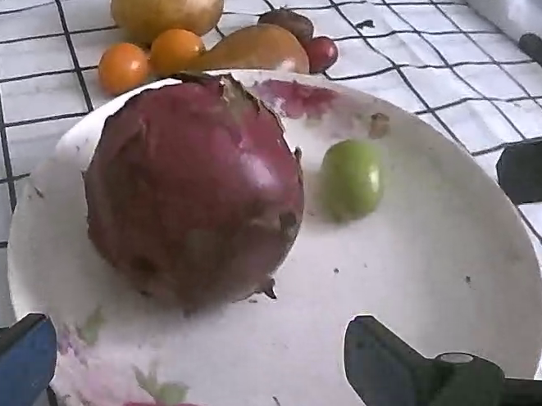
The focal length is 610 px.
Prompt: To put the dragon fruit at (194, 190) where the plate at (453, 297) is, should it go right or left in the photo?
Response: right

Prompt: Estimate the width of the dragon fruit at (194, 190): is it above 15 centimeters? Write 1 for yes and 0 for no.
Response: 0

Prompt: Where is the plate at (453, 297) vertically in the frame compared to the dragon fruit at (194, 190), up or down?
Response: down

